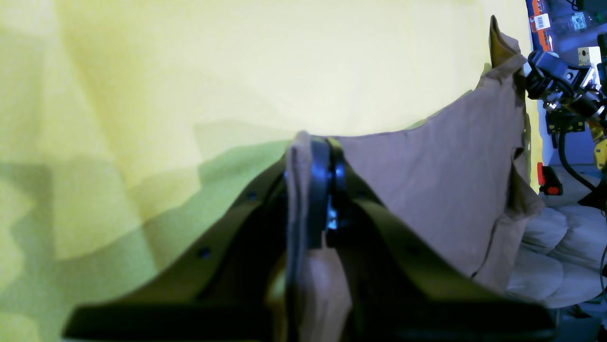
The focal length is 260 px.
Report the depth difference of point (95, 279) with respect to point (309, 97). -5.8 centimetres
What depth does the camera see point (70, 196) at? 8.4 centimetres
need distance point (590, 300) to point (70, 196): 136.9 centimetres
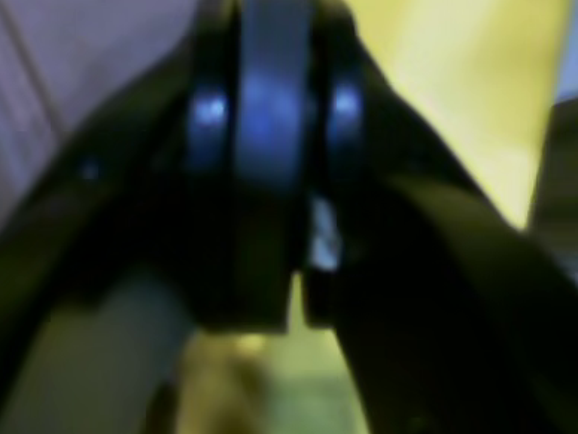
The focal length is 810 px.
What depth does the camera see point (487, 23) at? 20.5 centimetres
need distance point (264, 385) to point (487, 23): 10.5 centimetres
